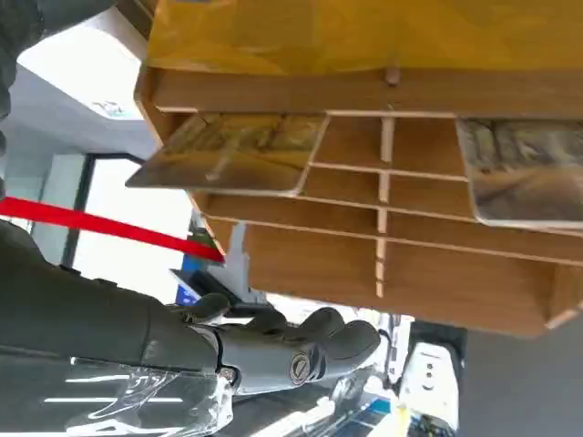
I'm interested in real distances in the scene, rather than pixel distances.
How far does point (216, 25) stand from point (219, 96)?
3.2 centimetres

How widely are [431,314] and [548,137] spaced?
158 millimetres

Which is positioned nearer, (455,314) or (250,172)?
(250,172)

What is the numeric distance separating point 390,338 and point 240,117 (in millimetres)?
2244

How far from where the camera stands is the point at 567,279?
0.23 meters

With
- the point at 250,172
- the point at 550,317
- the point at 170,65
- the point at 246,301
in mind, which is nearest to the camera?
the point at 250,172

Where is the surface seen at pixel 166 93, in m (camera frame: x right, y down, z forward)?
(-0.055, -0.055, 0.171)

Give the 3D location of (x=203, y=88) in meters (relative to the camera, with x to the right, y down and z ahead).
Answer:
(-0.038, -0.055, 0.167)

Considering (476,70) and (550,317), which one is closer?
(476,70)

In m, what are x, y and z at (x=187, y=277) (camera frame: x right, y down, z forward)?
(-0.388, 0.218, 1.441)

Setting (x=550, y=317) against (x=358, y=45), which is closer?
(x=358, y=45)

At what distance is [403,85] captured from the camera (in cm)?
14.7

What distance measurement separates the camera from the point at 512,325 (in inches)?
9.78

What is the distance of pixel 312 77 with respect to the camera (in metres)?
0.16

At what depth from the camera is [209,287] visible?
1.44 m

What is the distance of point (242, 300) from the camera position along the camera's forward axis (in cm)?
143.8

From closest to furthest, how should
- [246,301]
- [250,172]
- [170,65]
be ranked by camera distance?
1. [250,172]
2. [170,65]
3. [246,301]

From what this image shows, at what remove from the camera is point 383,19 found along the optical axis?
14.8 cm

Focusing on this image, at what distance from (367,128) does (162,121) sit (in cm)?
9.4

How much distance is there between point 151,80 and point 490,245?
6.93 inches

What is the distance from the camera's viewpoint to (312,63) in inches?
6.15

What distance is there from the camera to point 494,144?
131mm
